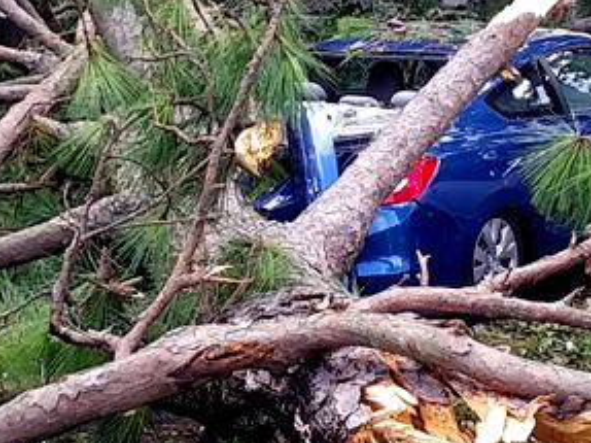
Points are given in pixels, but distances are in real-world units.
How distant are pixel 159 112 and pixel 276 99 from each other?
1.21 ft

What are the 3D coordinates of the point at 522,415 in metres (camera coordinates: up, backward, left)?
(-0.40, -2.42, -0.47)

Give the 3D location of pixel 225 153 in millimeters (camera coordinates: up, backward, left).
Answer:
(206, -3464, 211)

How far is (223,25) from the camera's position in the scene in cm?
395

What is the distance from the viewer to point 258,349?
2.86m

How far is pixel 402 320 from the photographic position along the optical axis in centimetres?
276

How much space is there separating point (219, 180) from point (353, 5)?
7.12 m

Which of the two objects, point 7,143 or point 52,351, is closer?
point 52,351

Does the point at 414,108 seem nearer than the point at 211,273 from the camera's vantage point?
No

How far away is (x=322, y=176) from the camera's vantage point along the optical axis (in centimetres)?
464

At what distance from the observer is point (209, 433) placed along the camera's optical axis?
154 inches

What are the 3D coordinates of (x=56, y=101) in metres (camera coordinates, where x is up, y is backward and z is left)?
(0.48, -4.62, 0.96)

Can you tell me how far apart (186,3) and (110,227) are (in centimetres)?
103

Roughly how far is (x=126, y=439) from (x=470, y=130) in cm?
301

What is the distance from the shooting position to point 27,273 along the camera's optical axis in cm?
439

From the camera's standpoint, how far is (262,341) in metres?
2.86

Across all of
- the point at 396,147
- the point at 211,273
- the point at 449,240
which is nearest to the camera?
the point at 211,273

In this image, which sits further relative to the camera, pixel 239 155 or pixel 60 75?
pixel 60 75

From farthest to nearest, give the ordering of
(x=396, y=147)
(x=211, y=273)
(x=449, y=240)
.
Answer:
1. (x=449, y=240)
2. (x=396, y=147)
3. (x=211, y=273)

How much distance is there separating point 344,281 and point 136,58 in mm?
1051

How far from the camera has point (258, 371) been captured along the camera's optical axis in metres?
3.12

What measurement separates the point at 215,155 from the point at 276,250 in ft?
1.08

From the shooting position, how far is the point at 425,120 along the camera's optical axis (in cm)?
408
